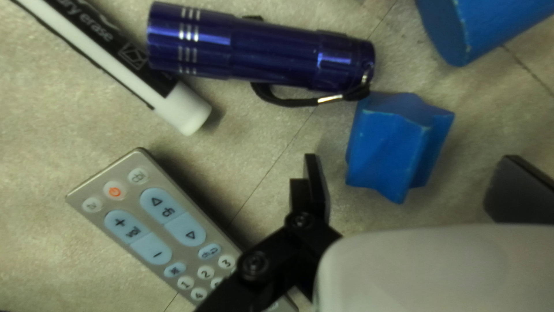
How far is the blue star-shaped block from me, looking through this camera?
Approximately 13.2 cm.
how far is it the blue torch seen at (277, 55) to the remote control seen at (164, 214)
Approximately 9.5 cm.
I'd like the real length of the blue torch, please.
Approximately 8.5 cm.
closest to cam between the marker and the remote control?
The marker.
